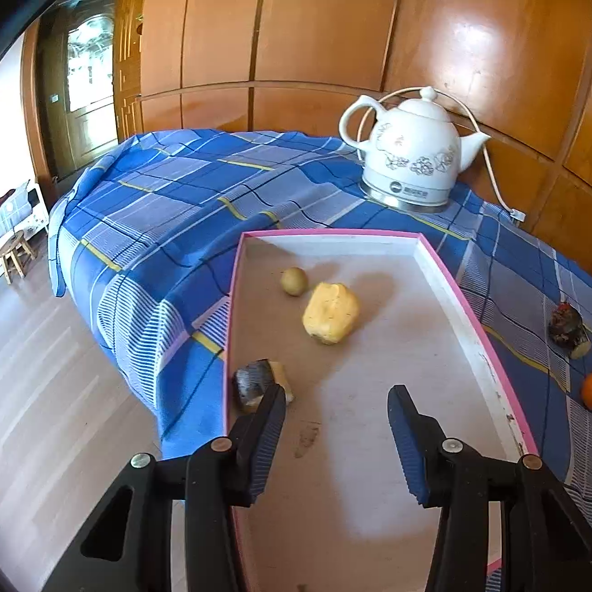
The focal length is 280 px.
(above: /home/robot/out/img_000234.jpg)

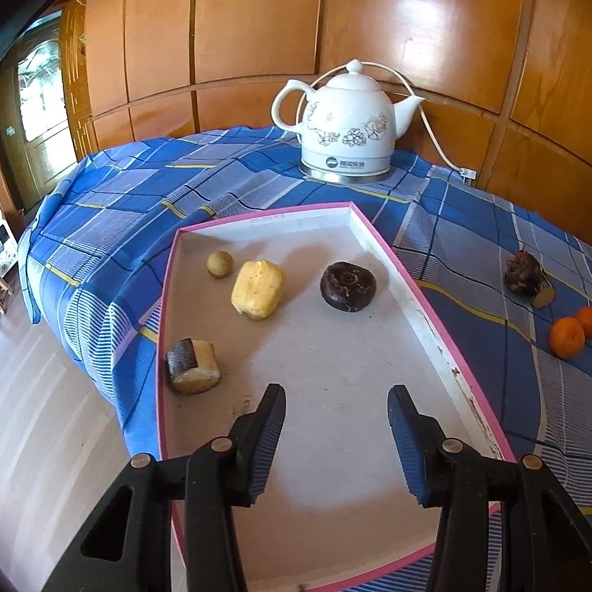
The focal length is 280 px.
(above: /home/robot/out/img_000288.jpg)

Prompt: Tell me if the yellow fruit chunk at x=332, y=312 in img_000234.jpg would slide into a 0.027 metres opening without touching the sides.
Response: No

